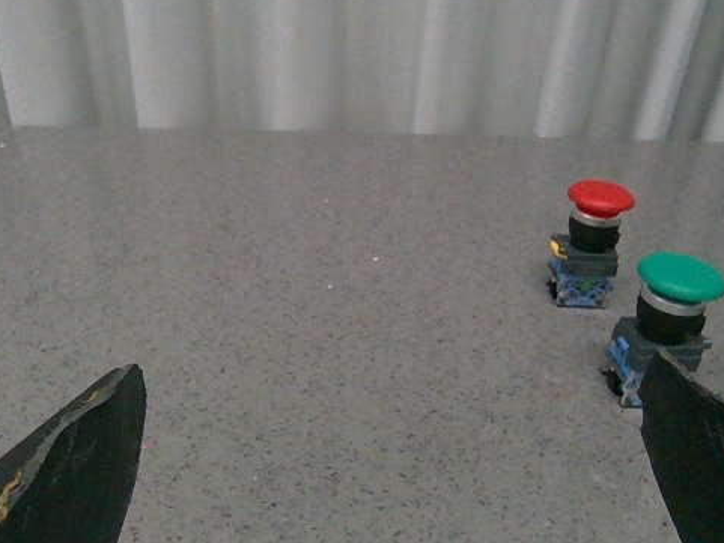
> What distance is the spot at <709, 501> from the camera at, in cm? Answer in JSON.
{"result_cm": 8.7}
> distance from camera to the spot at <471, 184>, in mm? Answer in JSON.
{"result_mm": 567}
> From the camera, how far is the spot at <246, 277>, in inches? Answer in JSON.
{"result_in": 16.2}
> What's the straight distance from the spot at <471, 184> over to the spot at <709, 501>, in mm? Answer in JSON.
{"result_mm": 497}
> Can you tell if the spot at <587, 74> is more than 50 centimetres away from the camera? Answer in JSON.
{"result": true}
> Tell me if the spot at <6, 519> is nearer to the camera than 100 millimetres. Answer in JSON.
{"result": true}
